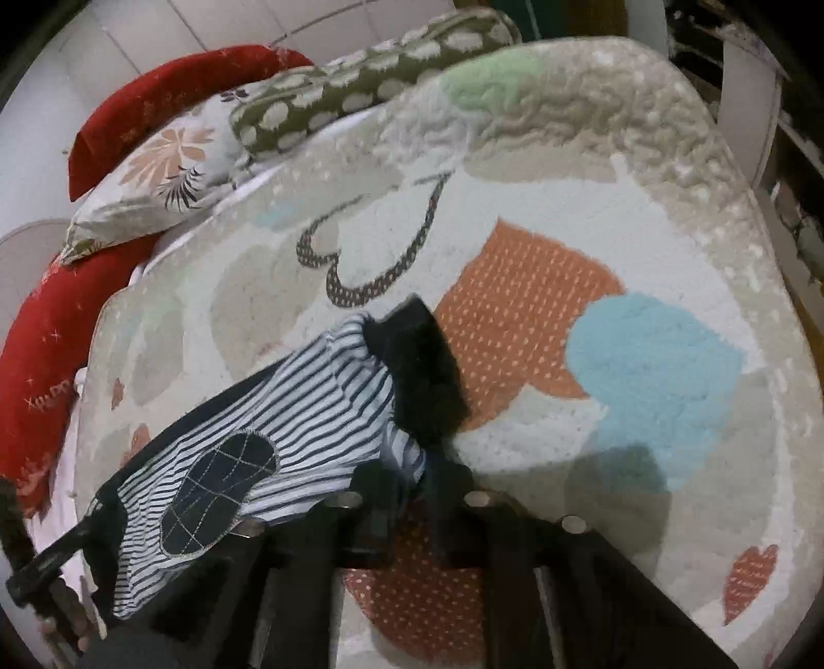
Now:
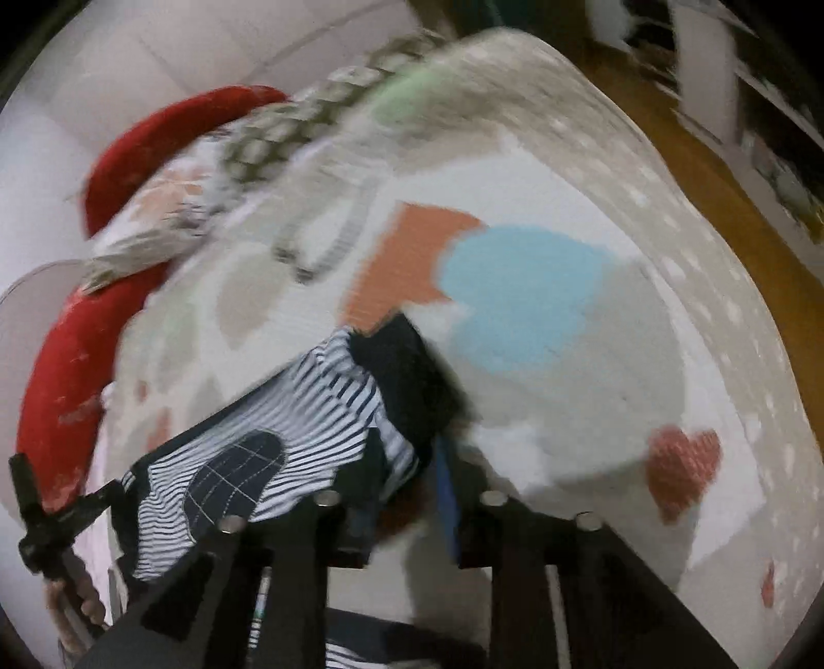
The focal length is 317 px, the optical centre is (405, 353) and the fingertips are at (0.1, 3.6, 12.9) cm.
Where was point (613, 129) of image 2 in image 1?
[730, 189]
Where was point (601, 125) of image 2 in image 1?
[721, 181]
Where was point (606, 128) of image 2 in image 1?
[724, 187]
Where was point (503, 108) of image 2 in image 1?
[620, 129]
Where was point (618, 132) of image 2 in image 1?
[734, 193]
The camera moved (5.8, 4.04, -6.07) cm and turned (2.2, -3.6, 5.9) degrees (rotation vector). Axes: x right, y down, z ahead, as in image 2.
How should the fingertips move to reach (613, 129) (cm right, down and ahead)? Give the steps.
Same point in image 1: (730, 189)
Lens distortion: too large to triangulate
Estimated depth ≈ 15.8 cm
Right of the camera ≈ 16.1 cm
Down from the camera ≈ -17.4 cm
From the fingertips = (right, down, depth) − fingertips = (16.1, -17.4, 15.8) − (0.1, 3.6, 12.9) = (16.0, -21.0, 2.9) cm
If I closed now, would that point be between the fingertips? no
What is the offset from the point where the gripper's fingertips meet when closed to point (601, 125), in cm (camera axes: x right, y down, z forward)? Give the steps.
Same point in image 1: (721, 181)
Lens distortion: too large to triangulate
Estimated depth ≈ 16.2 cm
Right of the camera ≈ 15.3 cm
Down from the camera ≈ -17.9 cm
From the fingertips = (right, down, depth) − fingertips = (15.3, -17.9, 16.2) − (0.1, 3.6, 12.9) = (15.2, -21.5, 3.3) cm
If I closed now, would that point be between the fingertips? no
